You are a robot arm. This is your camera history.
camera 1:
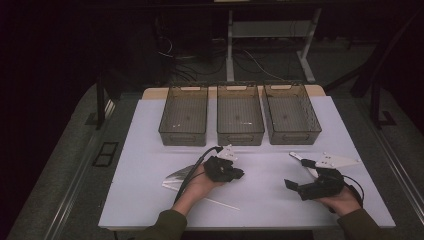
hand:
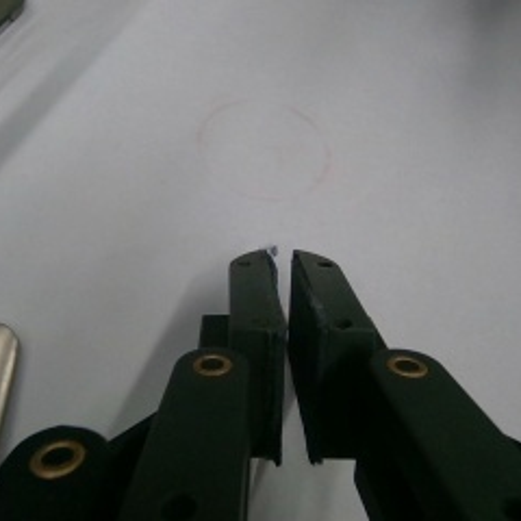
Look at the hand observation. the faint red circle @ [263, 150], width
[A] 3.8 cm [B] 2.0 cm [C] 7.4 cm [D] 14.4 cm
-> [A]
